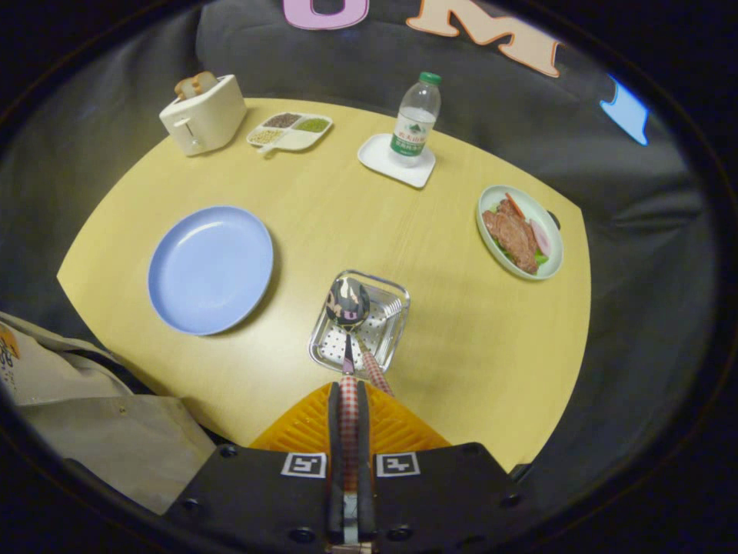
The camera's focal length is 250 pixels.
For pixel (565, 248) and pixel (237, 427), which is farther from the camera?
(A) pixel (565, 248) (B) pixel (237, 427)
(A) pixel (565, 248)

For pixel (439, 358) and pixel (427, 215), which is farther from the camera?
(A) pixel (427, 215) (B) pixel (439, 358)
(A) pixel (427, 215)

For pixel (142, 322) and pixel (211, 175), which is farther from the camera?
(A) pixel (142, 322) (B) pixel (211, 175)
(B) pixel (211, 175)

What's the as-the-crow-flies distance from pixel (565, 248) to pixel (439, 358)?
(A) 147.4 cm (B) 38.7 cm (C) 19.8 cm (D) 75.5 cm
(B) 38.7 cm

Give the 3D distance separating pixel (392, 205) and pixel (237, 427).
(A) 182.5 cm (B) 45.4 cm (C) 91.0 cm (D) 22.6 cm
(B) 45.4 cm

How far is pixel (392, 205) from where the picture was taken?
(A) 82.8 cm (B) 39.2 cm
(B) 39.2 cm

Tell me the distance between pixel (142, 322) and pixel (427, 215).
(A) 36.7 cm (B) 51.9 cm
(B) 51.9 cm

